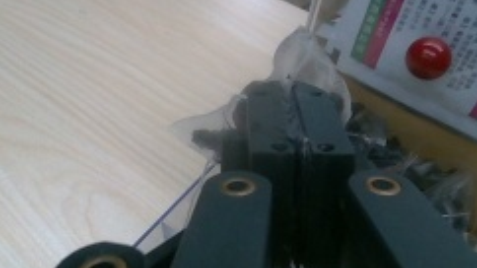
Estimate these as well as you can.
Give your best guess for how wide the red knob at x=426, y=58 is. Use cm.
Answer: 1.6 cm
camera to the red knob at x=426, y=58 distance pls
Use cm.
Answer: 16.7 cm
